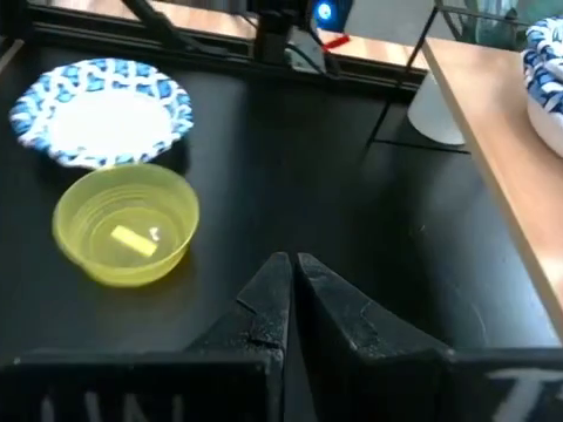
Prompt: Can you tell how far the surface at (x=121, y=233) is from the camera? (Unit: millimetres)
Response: Maybe 361 millimetres.

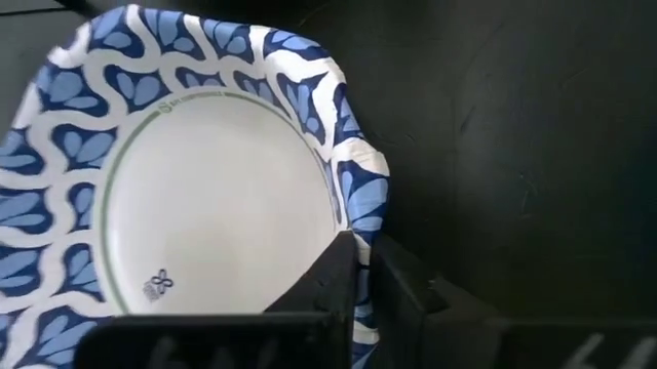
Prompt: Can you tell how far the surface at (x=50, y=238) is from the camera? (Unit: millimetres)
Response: Maybe 156 millimetres.

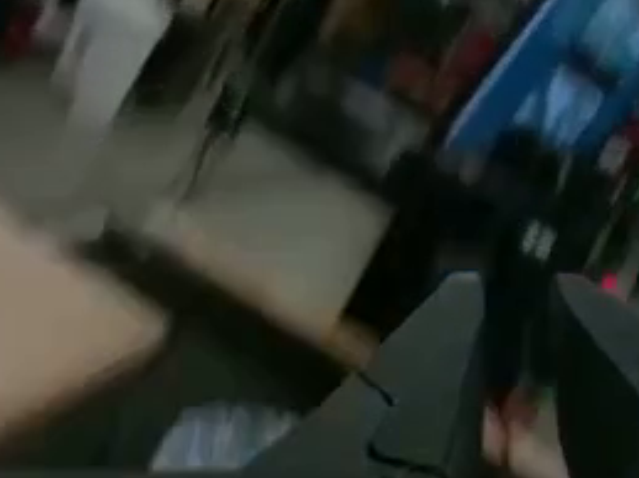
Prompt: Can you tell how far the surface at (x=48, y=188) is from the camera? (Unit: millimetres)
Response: Maybe 3417 millimetres.

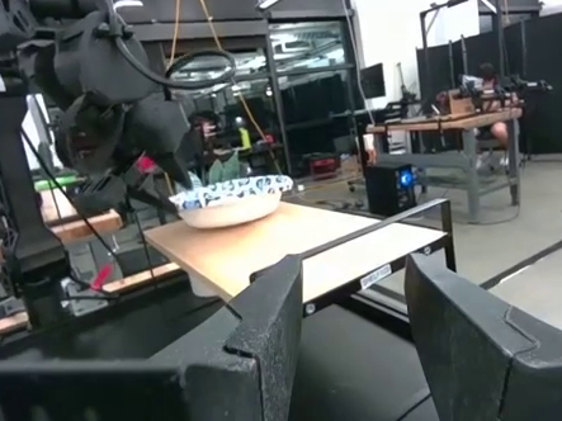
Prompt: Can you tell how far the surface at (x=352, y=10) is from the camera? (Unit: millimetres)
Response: Maybe 4744 millimetres.

